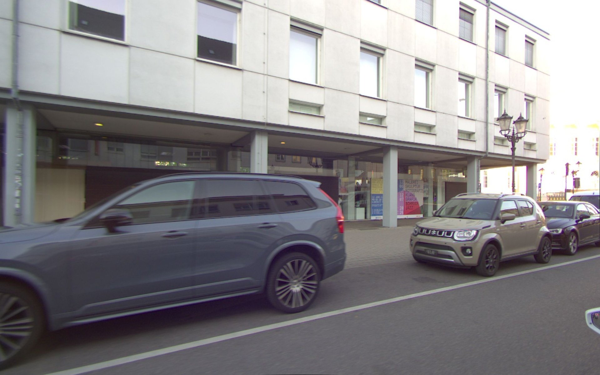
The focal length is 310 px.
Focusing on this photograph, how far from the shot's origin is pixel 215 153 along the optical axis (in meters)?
15.0

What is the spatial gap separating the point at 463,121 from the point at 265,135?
10.6 meters

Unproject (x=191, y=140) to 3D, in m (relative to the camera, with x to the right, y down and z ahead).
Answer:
(-4.48, -1.91, 12.45)

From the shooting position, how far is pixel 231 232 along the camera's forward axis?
359 centimetres

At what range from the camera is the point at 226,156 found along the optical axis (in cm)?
1326

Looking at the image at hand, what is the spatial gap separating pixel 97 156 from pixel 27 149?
3502 mm

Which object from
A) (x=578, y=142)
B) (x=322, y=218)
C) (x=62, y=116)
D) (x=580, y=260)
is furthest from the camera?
(x=578, y=142)

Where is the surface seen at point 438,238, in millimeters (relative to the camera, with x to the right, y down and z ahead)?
(2704, 932, 6088)

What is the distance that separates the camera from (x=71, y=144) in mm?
13573

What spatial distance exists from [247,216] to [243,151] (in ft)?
42.2

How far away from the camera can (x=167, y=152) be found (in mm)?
16054

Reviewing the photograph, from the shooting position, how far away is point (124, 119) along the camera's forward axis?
929cm

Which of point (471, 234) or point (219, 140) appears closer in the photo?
point (471, 234)

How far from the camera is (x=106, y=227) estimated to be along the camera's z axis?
3037 millimetres

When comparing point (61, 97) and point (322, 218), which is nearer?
point (322, 218)

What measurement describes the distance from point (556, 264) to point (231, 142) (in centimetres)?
1098

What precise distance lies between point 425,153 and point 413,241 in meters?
11.4

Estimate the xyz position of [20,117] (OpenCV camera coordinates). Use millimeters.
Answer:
(-6905, -1700, 7548)

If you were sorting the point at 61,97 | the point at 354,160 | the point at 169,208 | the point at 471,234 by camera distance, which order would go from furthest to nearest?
the point at 354,160
the point at 61,97
the point at 471,234
the point at 169,208

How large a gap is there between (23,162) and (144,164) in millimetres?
4340

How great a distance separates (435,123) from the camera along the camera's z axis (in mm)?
14679

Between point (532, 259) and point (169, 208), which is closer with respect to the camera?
point (169, 208)

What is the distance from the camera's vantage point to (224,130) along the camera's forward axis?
10955mm
